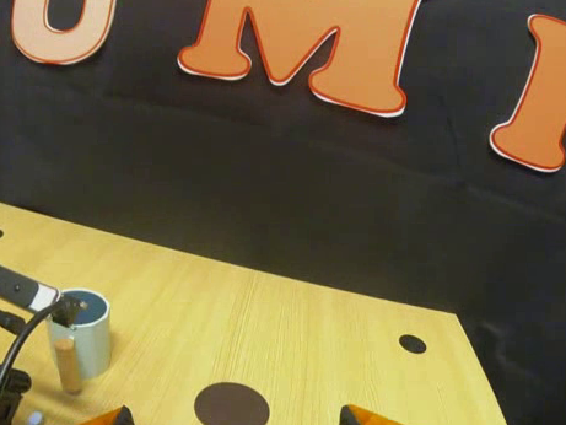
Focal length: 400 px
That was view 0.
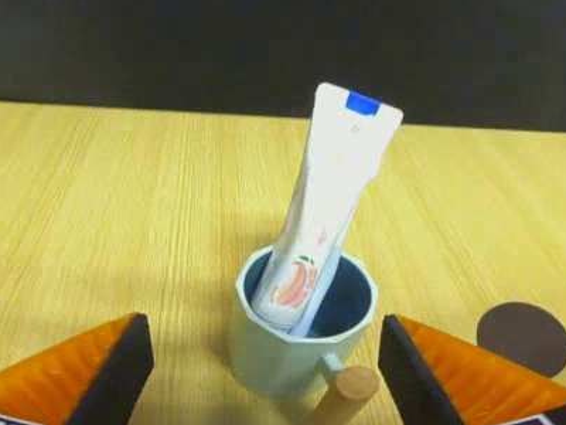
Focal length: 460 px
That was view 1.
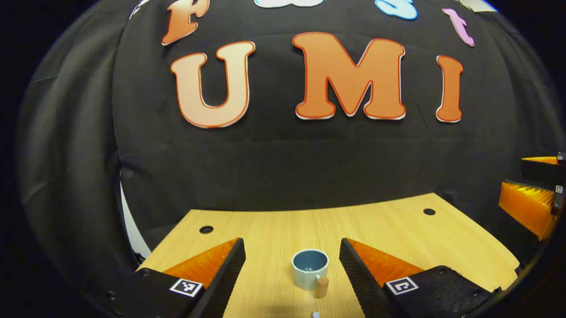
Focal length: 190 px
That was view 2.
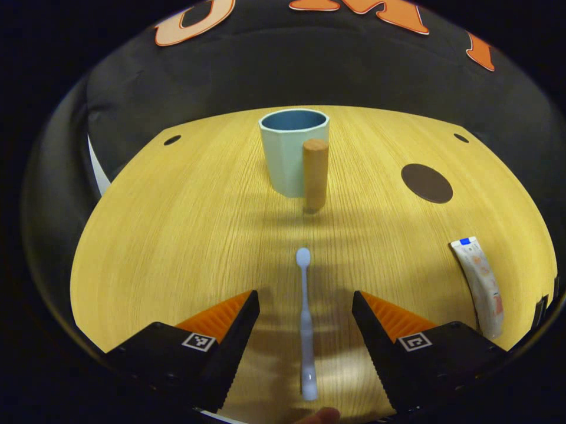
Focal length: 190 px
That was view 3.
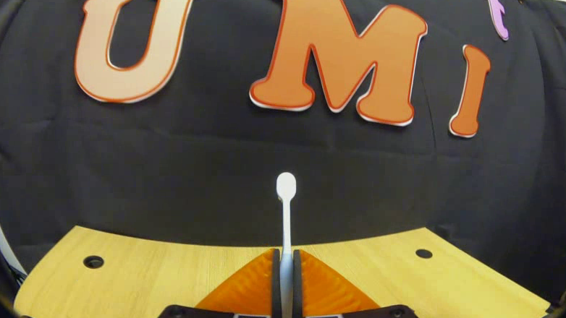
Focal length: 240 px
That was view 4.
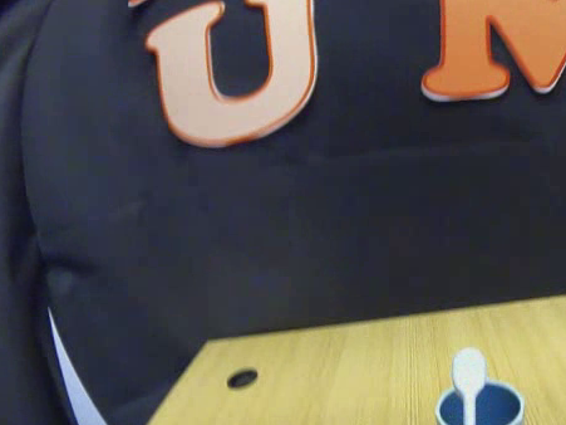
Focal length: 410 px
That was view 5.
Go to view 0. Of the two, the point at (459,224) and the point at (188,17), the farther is the point at (459,224).
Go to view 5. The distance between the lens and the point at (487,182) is twenty-one inches.
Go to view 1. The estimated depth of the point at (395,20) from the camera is eighteen inches.
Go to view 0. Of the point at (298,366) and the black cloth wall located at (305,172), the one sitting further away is the black cloth wall located at (305,172).
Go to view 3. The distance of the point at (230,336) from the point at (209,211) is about seven inches.
